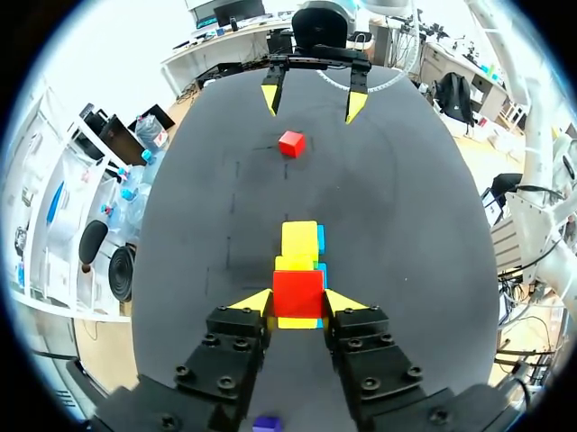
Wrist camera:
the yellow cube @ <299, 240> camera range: 159 mm
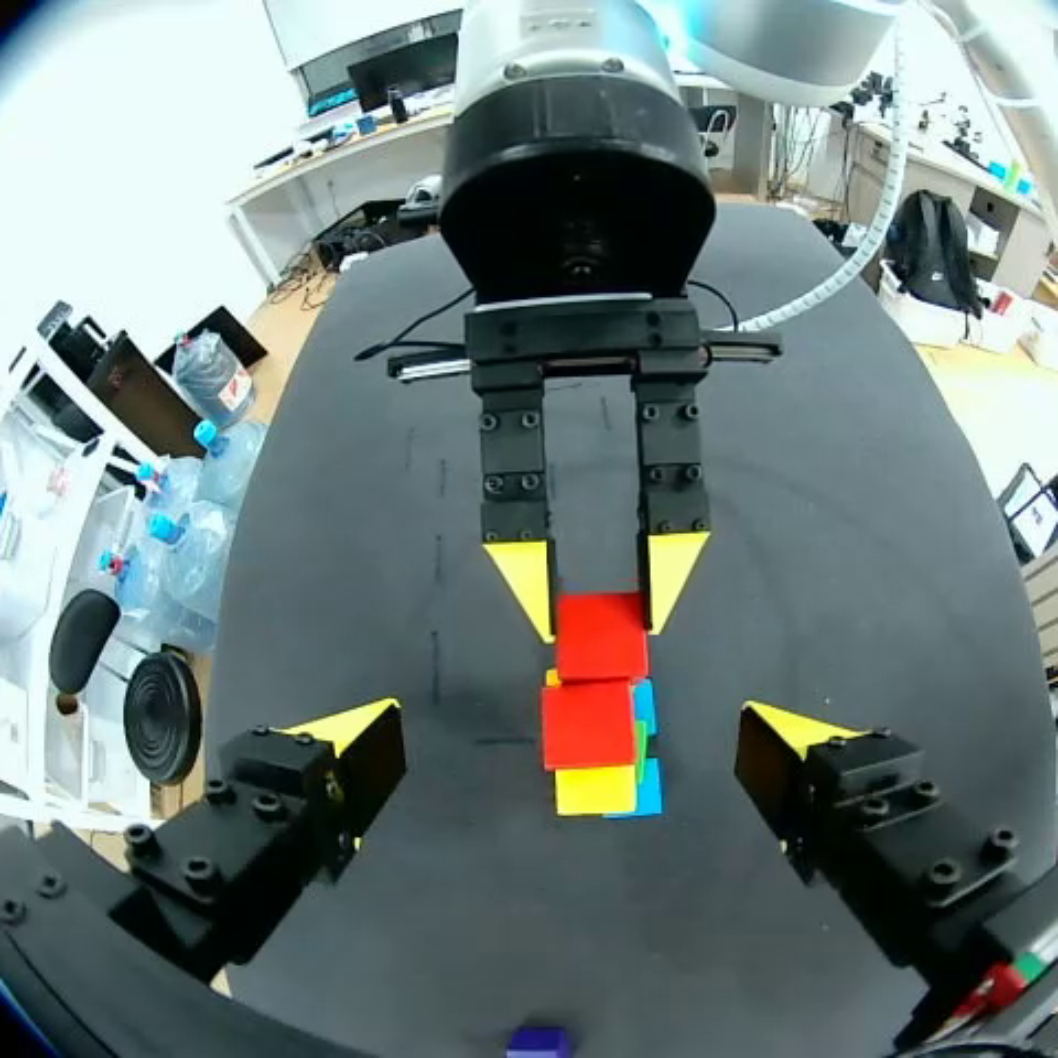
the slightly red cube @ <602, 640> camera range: 160 mm
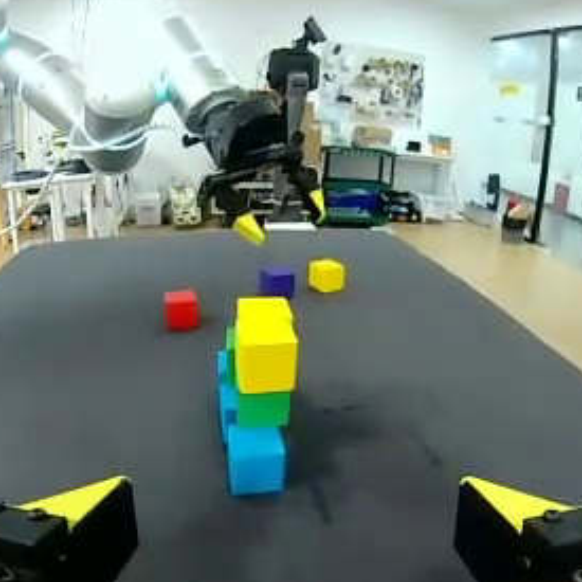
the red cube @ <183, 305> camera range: 421 mm
